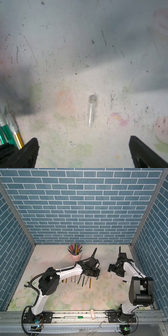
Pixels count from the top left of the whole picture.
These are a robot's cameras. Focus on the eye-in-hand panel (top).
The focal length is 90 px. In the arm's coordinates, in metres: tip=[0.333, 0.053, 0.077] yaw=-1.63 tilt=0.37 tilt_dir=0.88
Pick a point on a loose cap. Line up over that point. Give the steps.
Loose cap: pixel (91, 112)
Going straight down, the gripper lands at: (94, 110)
Error right in the picture: about -0.005 m
Error up in the picture: about -0.004 m
Picture right, in the arm's axes = (cos(yaw), sin(yaw)) = (cos(-1.63), sin(-1.63)) = (-0.059, -0.998)
Picture up, in the arm's axes = (-sin(yaw), cos(yaw)) = (0.998, -0.059)
Move = error right * picture right + error up * picture up = -0.005 * (-0.059, -0.998) + (-0.004) * (0.998, -0.059) = (-0.004, 0.005) m
Goal = tip + move = (0.333, 0.053) + (-0.004, 0.005) = (0.329, 0.058) m
Length of the move = sqrt((-0.004)^2 + 0.005^2) = 0.006 m
Already lined up (within 0.02 m)? 0.006 < 0.02, so yes
